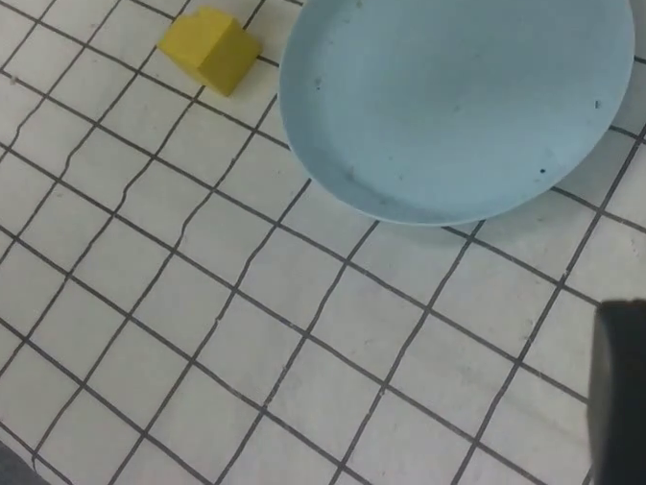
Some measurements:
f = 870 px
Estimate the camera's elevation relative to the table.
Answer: It's 38.5 cm up.
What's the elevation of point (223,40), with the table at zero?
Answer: It's 3.1 cm up.
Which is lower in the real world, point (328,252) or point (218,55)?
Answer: Point (328,252) is lower.
